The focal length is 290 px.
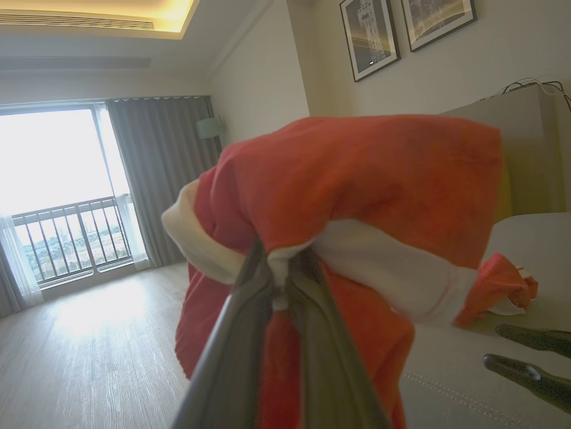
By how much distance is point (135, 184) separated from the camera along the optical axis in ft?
10.736

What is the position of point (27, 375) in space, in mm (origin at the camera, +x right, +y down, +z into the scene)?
(-1278, 795, 1409)

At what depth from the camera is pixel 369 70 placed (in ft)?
6.559

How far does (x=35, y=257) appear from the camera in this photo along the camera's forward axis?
9.125 ft

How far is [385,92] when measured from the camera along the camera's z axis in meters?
1.960

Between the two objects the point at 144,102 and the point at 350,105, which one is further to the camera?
the point at 144,102

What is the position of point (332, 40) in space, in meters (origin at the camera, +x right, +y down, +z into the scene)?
(0.361, -1.336, 2.177)

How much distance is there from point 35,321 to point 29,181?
4.612 feet

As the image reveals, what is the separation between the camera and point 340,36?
2113mm

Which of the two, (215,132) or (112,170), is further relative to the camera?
(215,132)

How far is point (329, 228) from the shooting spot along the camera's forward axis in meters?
0.094

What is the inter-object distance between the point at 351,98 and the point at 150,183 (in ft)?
7.979

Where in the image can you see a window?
(53, 190)

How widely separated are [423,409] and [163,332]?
1497 millimetres

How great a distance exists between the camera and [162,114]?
11.350ft

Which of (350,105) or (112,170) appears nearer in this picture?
(350,105)

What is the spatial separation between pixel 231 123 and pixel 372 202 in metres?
3.650

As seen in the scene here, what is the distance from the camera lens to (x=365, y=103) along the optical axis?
212.3cm
